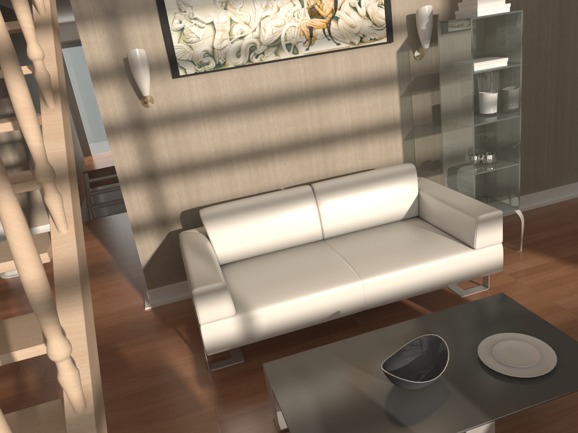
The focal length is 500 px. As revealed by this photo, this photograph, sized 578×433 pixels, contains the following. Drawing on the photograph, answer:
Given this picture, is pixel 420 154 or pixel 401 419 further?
pixel 420 154

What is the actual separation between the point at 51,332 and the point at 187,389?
1610 millimetres

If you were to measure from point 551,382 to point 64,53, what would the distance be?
9.51 m

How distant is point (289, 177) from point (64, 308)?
2.34 metres

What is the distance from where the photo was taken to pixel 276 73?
3335 millimetres

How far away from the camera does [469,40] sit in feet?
9.80

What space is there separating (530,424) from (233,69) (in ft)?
8.41

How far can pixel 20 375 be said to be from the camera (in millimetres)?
2981

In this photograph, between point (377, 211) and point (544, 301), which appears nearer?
point (544, 301)

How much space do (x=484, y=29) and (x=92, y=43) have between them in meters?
2.51

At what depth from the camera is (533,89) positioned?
3.93m

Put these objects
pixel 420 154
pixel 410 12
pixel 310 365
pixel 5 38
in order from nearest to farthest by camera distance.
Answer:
pixel 5 38 < pixel 310 365 < pixel 410 12 < pixel 420 154

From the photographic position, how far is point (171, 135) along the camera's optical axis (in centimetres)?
327

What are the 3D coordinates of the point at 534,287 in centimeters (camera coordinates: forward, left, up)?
(307, -151, -44)

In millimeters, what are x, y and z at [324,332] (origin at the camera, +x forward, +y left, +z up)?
(2948, -208, -683)

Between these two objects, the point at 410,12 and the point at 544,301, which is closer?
the point at 544,301

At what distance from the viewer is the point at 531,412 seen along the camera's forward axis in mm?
2158

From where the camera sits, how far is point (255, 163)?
11.4ft

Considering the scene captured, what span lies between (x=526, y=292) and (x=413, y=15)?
1997 mm

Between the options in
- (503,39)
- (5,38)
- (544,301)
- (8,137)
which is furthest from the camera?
(8,137)

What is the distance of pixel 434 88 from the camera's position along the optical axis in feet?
12.1

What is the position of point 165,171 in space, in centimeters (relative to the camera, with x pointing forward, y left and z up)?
(333, 82, 30)

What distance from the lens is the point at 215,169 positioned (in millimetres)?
3413
